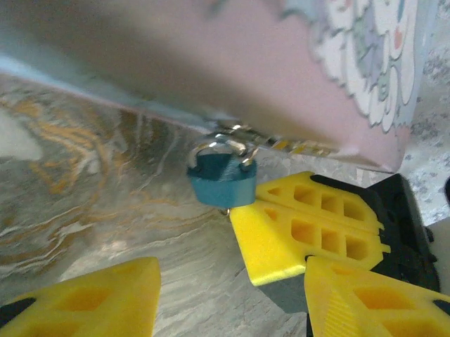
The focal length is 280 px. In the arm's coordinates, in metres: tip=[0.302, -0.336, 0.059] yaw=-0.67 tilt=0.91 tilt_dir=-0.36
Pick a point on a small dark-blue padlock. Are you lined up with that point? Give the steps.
Small dark-blue padlock: at (223, 181)
Where the gripper would land if lowered straight down: (155, 236)
Offset right in the picture ≈ 0.009 m
Offset up in the picture ≈ 0.027 m
Picture right, in the arm's axes = (cos(yaw), sin(yaw)) = (cos(-0.67), sin(-0.67)) = (0.784, -0.621)
Picture up, in the arm's axes = (-sin(yaw), cos(yaw)) = (0.621, 0.784)
Move = offset right × picture right + offset up × picture up = 0.009 × (0.784, -0.621) + 0.027 × (0.621, 0.784) = (0.024, 0.016) m
New position = tip + move = (0.302, -0.336) + (0.024, 0.016) = (0.326, -0.320) m
Length of the move = √(0.024² + 0.016²) = 0.029 m
Lined up (within 0.02 m)? 0.029 ≥ 0.02, so no
